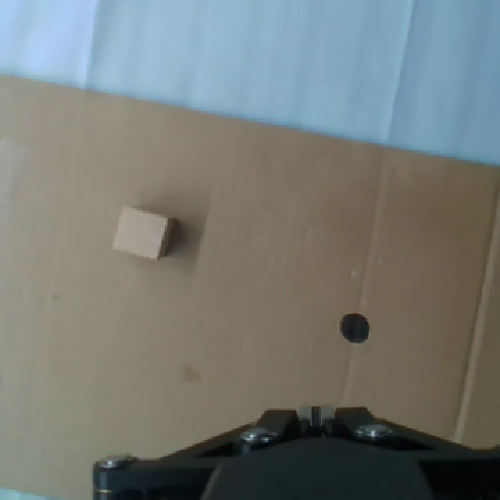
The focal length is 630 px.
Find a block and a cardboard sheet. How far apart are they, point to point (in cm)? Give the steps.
Block: at (142, 231), depth: about 42.7 cm
Cardboard sheet: at (227, 402), depth: about 45.1 cm
Difference across the image: about 13.3 cm
Depth difference = 45.1 - 42.7 = 2.4 cm
Straight-line distance = sqrt(difference across the image^2 + depth difference^2) = sqrt(13.3^2 + 2.4^2) = 13.5 cm
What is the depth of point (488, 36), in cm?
44.8
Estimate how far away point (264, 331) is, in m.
0.449
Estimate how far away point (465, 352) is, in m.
0.451
